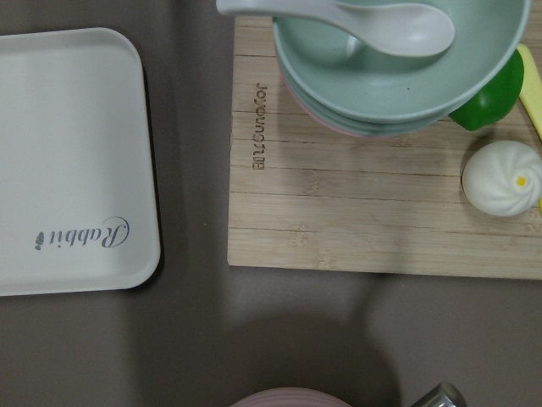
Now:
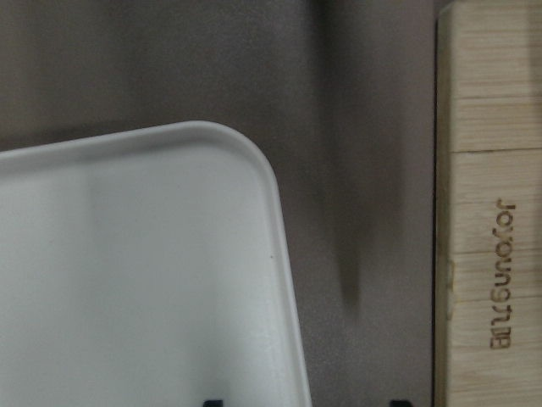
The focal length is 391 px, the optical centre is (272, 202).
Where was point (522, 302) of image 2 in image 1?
[270, 143]
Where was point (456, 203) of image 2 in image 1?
[234, 83]
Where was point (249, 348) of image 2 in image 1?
[124, 162]
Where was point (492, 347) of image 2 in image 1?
[253, 168]
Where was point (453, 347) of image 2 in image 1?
[232, 165]
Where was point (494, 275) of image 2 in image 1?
[255, 126]
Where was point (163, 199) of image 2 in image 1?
[83, 71]
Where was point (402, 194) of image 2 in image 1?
[215, 81]
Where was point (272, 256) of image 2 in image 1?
[140, 109]
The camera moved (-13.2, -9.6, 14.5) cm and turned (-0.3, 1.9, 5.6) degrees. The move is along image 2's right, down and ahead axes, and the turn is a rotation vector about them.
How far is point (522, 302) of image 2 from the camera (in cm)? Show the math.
Same point in image 1: (270, 143)
Lens distortion: small
With the camera's turn undone = (270, 143) rotated by (0.3, -1.9, -5.6) degrees = (251, 142)
Parallax in x = 251 - 522 = -271 px
Pixels from centre = 251 - 272 = -21 px
Depth = (focal length · move right - pixels from centre · move ahead) / parallax = (391 · (-13.2) - (-21) · 14.5) / (-271) = (-5161.2 - (-304.5)) / (-271) = -4856.7 / (-271) = 17.9 cm
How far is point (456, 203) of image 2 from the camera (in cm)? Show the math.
Same point in image 1: (234, 83)
Lens distortion: small
With the camera's turn undone = (234, 83) rotated by (0.3, -1.9, -5.6) degrees = (209, 85)
Parallax in x = 209 - 456 = -247 px
Pixels from centre = 209 - 272 = -63 px
Depth = (focal length · move right - pixels from centre · move ahead) / parallax = (391 · (-13.2) - (-63) · 14.5) / (-247) = (-5161.2 - (-913.5)) / (-247) = -4247.7 / (-247) = 17.2 cm
